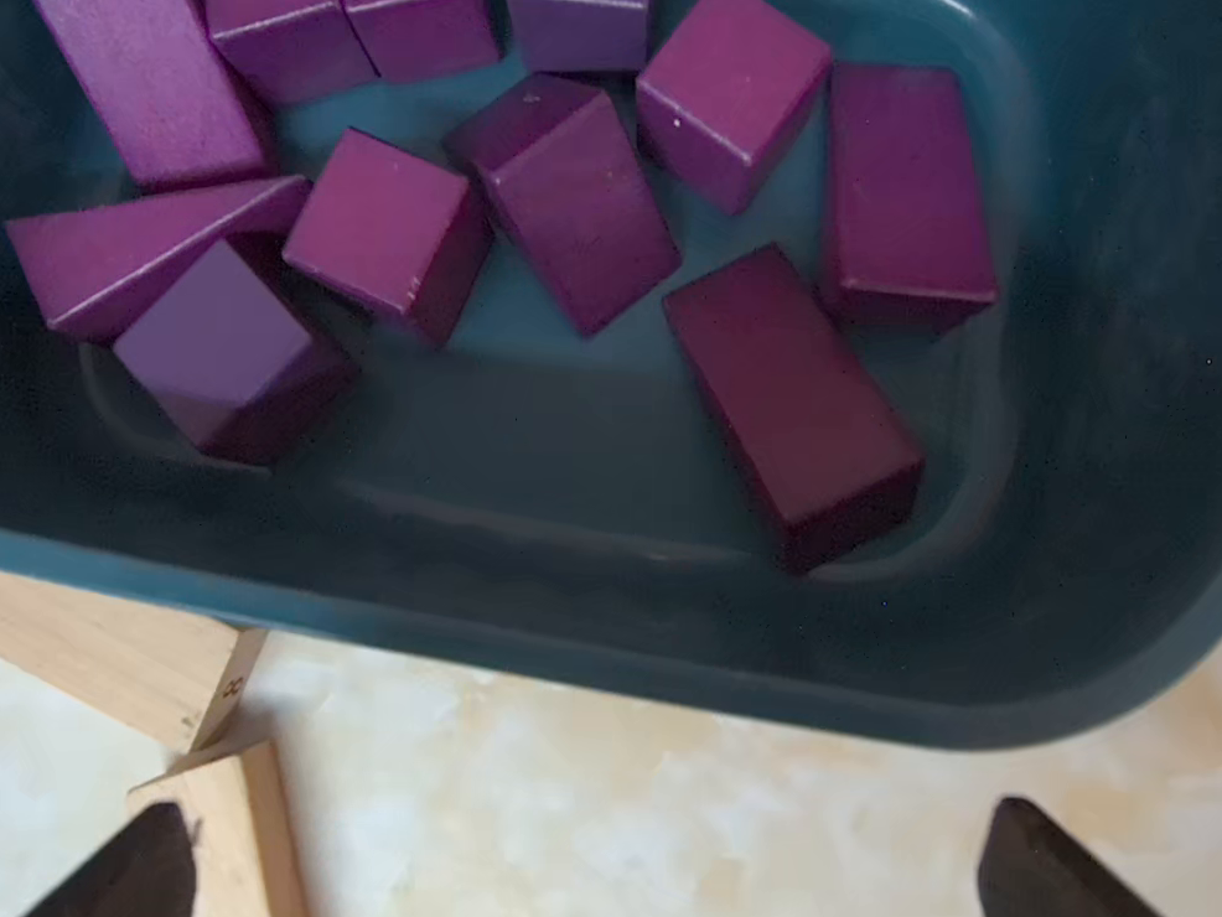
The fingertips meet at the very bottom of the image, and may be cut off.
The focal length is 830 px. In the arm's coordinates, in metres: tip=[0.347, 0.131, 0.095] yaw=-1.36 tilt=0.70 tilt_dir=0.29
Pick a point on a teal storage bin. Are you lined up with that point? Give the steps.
Teal storage bin: pixel (543, 659)
Going straight down, the gripper lands at: (607, 731)
Offset right in the picture ~ -0.006 m
Offset up in the picture ~ 0.018 m
Picture right, in the arm's axes = (cos(yaw), sin(yaw)) = (cos(-1.36), sin(-1.36)) = (0.209, -0.978)
Picture up, in the arm's axes = (-sin(yaw), cos(yaw)) = (0.978, 0.209)
Move = offset right * picture right + offset up * picture up = -0.006 * (0.209, -0.978) + 0.018 * (0.978, 0.209) = (0.016, 0.010) m
New position = tip + move = (0.347, 0.131) + (0.016, 0.010) = (0.363, 0.141) m
Length of the move = sqrt(0.016**2 + 0.010**2) = 0.019 m
Lined up (within 0.02 m)? 0.019 < 0.02, so yes
